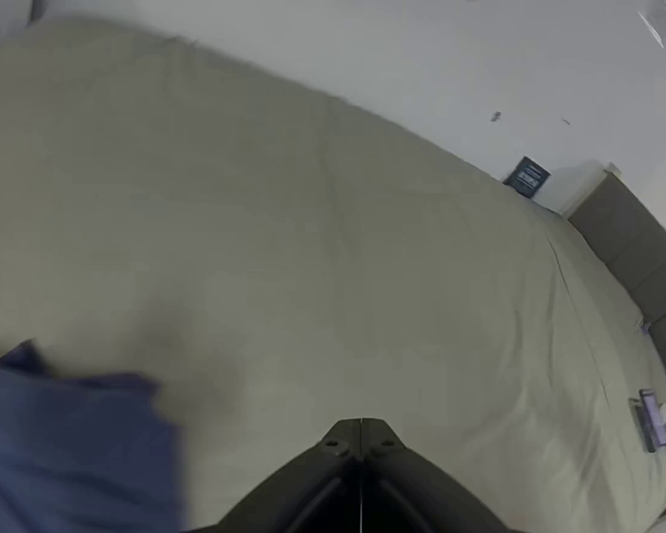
distance from the surface at (142, 41) to the surface at (335, 88) in centimetres? Reply in plain English.
Around 61.7cm, point to point.
distance from the surface at (629, 296) to the surface at (382, 193) in centimetres? Reply in plain English.
Around 95.4cm, point to point.
distance from the surface at (270, 7) to the surface at (663, 271) in centimetres? Reply in plain English.
Around 145.9cm, point to point.
Do you think the surface at (629, 296) or the surface at (219, 137) is closer to the camera? Reply in plain English.
The surface at (219, 137) is closer.
Which is nearer to us in this shot, the surface at (270, 7) or the surface at (382, 193)? Reply in plain English.
The closer one is the surface at (382, 193).
Find the depth of the surface at (335, 88). I need it in centimetres. Reply in plain English.
Somewhere near 98.1cm.
